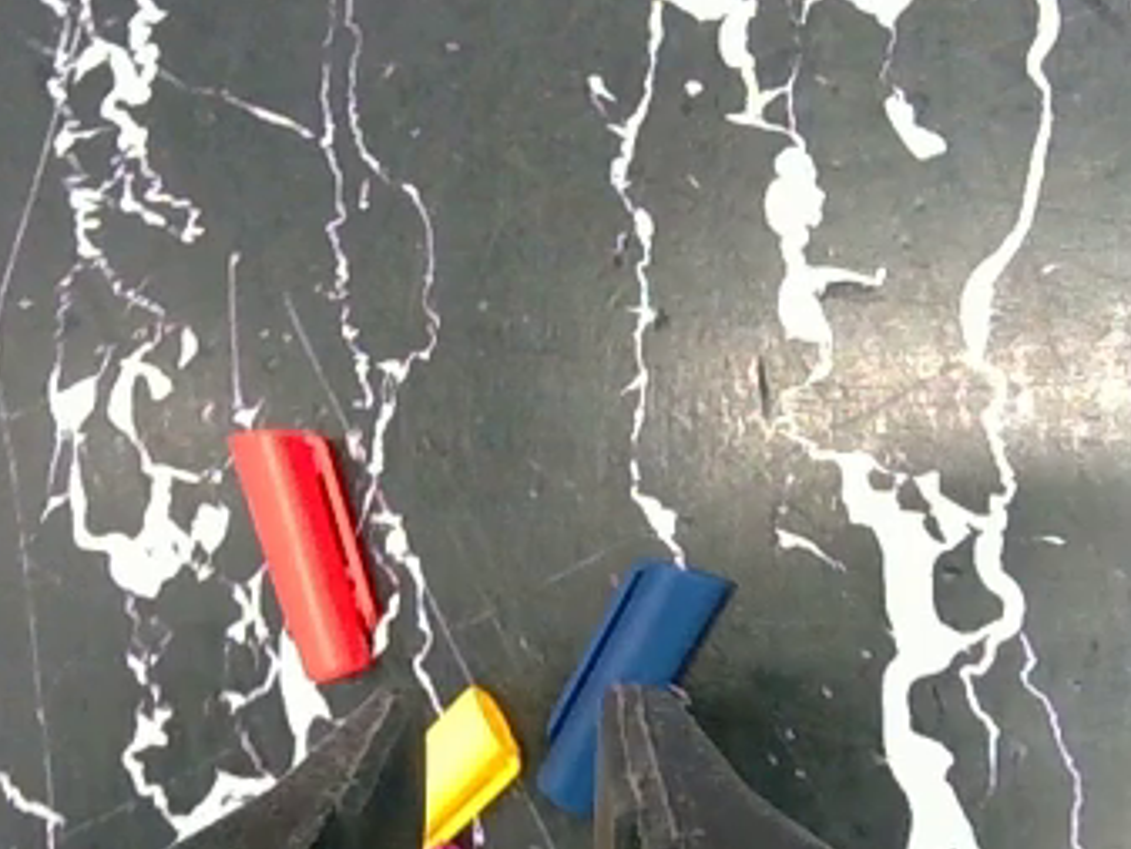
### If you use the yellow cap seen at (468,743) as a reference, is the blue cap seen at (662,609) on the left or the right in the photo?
Right.

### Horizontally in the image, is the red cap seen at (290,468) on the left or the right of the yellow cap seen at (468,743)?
Left.

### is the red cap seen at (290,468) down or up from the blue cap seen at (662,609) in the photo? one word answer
Up.

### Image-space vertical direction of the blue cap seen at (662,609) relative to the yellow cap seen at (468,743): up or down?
Up.

